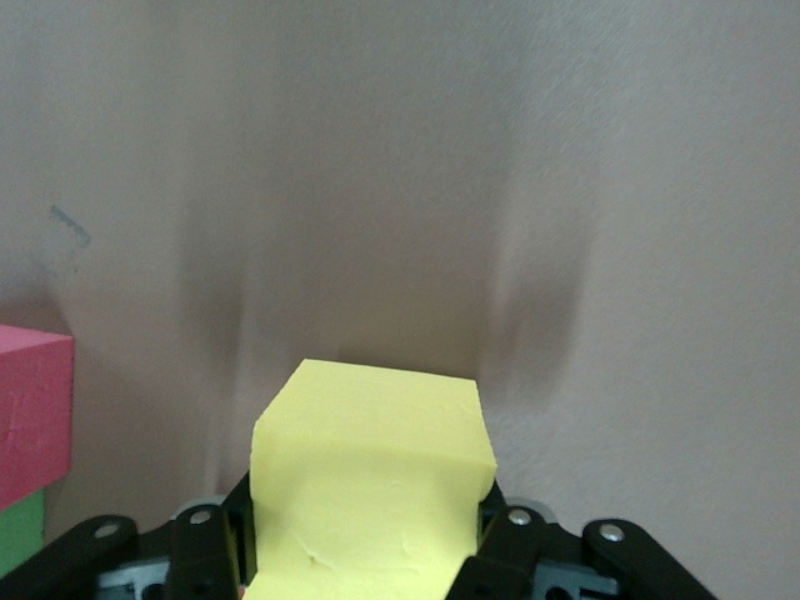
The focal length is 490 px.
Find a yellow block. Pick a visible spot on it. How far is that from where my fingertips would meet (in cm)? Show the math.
Where the fingertips would meet: at (373, 488), depth ≈ 16.4 cm
Yellow block: at (373, 465), depth ≈ 11.7 cm
Ahead = object depth − fingertip depth = 11.7 − 16.4 = -4.7 cm
Right of the fingertips ≈ 0.3 cm
Down from the fingertips ≈ -2.3 cm
Total distance = √(ahead² + right² + down²) = √((-4.7)² + 0.3² + (-2.3)²) = 5.2 cm
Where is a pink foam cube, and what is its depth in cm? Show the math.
Location: (34, 356)
Opposite edges: (36, 331), (36, 489)
Span in pixels = 489 − 331 = 158 px
Actual span ≈ 6.2 cm
Depth = focal length × actual span / span in pixels = 490 × 6.2 / 158 = 19.2 cm
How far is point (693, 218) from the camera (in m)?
0.16
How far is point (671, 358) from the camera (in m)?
0.17
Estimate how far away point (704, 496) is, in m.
0.17
